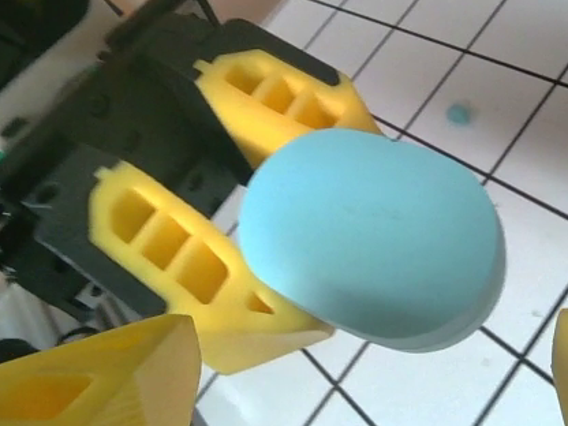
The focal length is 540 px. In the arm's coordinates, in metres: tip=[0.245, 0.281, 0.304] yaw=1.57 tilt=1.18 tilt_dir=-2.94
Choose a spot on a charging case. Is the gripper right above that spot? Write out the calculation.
Charging case: at (370, 231)
Going straight down, the gripper lands at: (390, 351)
Offset right in the picture ≈ 0.000 m
Offset up in the picture ≈ 0.020 m
Picture right, in the arm's axes = (cos(yaw), sin(yaw)) = (cos(1.57), sin(1.57)) = (0.001, 1.000)
Picture up, in the arm's axes = (-sin(yaw), cos(yaw)) = (-1.000, 0.001)
Move = offset right · picture right + offset up · picture up = 0.000 · (0.001, 1.000) + 0.020 · (-1.000, 0.001) = (-0.020, 0.000) m
Target = tip + move = (0.245, 0.281) + (-0.020, 0.000) = (0.225, 0.281) m
Length of the move = √((-0.020)² + 0.000²) = 0.02000 m
Lined up (within 0.02 m)? 0.02000 ≥ 0.02, so no
